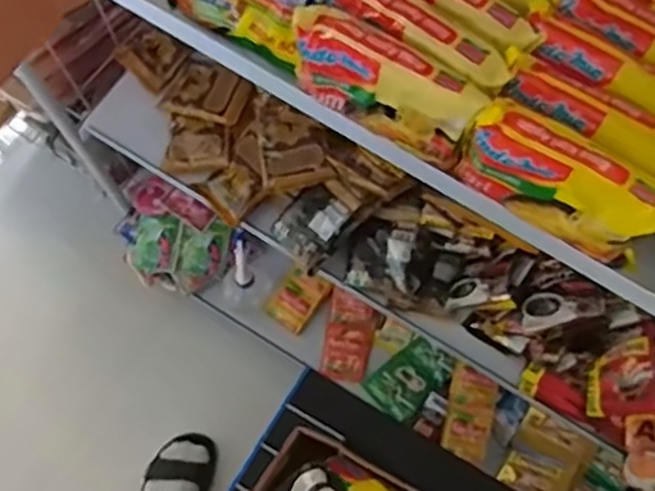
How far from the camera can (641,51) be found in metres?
0.442

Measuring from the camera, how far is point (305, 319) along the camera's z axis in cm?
123.9

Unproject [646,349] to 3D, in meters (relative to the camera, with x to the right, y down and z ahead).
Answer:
(0.353, 0.115, 0.783)

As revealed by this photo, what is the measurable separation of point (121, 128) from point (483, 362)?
594 mm

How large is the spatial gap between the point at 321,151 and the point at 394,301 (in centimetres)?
20.4

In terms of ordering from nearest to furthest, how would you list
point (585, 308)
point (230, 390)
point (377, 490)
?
point (377, 490) → point (585, 308) → point (230, 390)

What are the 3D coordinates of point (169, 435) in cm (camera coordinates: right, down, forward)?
(-28.3, 34.0, 129.3)

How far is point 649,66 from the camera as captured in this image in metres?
0.434

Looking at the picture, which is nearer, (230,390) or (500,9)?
(500,9)

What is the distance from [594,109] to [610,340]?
0.457m

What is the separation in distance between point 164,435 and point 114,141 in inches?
21.76

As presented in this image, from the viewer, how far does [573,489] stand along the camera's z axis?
3.694 ft

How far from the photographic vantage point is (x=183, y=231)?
125.7 centimetres

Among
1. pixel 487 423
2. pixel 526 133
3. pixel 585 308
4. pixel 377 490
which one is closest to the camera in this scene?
pixel 526 133

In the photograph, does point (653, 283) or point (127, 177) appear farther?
point (127, 177)

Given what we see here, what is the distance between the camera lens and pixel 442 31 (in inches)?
17.38

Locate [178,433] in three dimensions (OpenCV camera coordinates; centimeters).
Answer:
(-26.6, 33.7, 128.9)

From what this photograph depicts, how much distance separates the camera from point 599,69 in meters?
0.437

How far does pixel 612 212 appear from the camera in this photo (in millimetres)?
416

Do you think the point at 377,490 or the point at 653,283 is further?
the point at 377,490

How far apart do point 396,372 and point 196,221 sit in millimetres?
436

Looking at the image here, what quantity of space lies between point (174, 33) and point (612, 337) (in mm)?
579

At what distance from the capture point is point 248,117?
925 millimetres
